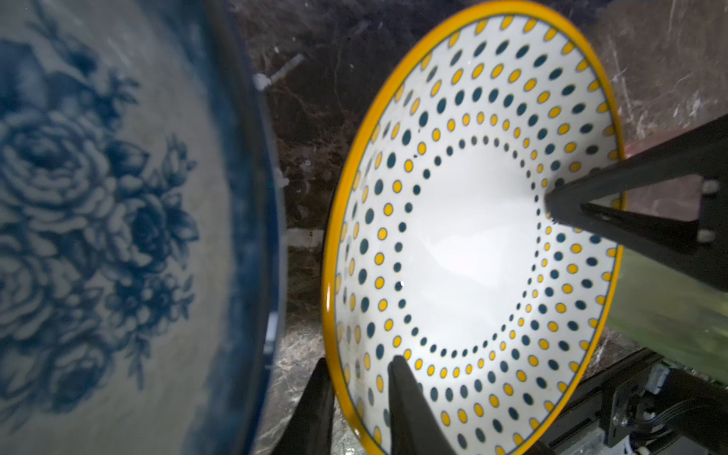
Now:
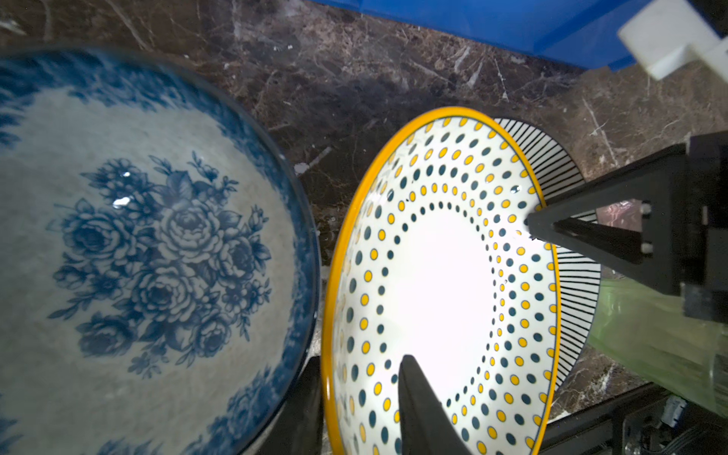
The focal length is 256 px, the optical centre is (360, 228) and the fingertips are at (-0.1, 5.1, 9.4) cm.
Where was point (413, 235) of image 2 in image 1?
[436, 184]
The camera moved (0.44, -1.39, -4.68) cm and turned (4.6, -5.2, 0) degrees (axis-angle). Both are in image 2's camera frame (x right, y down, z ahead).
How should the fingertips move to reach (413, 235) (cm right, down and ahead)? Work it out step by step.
Same point in image 1: (436, 184)
Lens distortion: small, but non-square pixels can throw off triangulation
Estimated depth ≈ 15.5 cm
Right of the camera = (x - centre x) · depth / focal length = (413 - 360) · 15.5 / 256 = 3.2 cm
Down from the camera = (y - centre y) · depth / focal length = (235 - 228) · 15.5 / 256 = 0.4 cm
Offset = (right, down, depth) - fingertips = (3.2, 0.4, 15.5) - (-0.1, 5.1, 9.4) = (3.3, -4.7, 6.1) cm
Is that point where the fingertips would close? no
